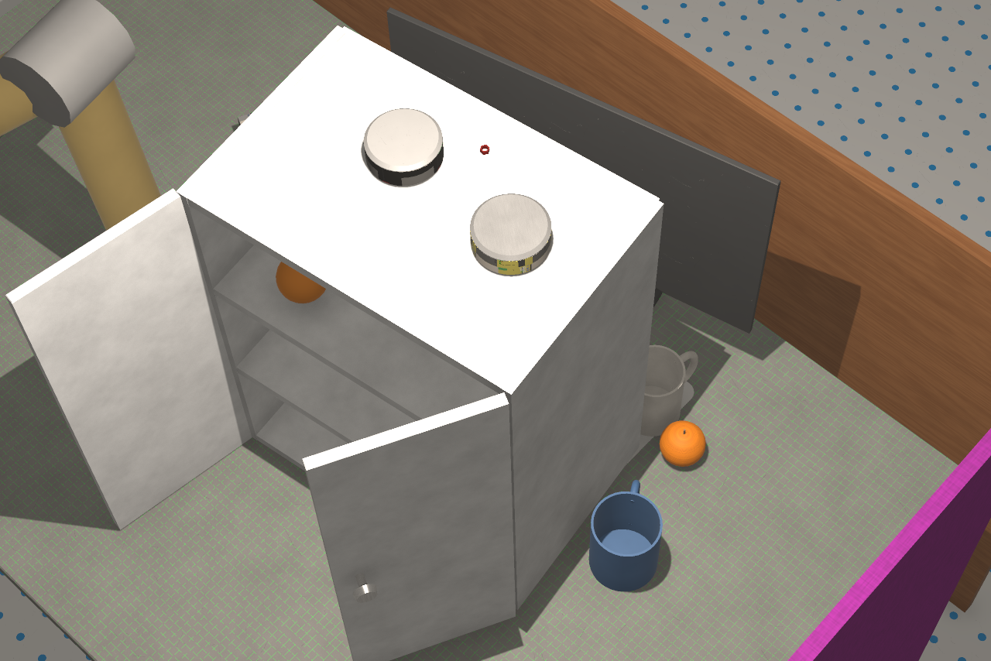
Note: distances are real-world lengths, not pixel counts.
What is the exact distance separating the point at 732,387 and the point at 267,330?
63.9cm

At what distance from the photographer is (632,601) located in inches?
88.92

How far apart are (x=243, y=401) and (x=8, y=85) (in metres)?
0.499

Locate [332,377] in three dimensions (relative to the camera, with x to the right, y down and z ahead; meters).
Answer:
(-0.203, 0.058, 2.212)

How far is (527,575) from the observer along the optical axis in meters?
2.208

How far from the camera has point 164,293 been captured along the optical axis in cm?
202.0

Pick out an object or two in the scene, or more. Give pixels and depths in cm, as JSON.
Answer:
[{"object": "mug", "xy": [663, 382], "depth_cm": 239.9}]

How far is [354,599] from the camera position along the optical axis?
6.662ft

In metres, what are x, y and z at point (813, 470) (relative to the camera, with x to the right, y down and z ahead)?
(0.420, 0.185, 2.349)

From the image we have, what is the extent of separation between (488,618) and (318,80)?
70.5cm

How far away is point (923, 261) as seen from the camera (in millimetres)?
2399

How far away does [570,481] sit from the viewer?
215.4cm

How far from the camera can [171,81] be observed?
2.716 metres

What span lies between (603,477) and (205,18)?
1.027m

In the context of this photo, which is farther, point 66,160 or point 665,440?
point 66,160

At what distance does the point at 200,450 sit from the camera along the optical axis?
2318mm

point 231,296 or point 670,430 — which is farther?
point 670,430

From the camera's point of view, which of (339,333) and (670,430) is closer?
(339,333)
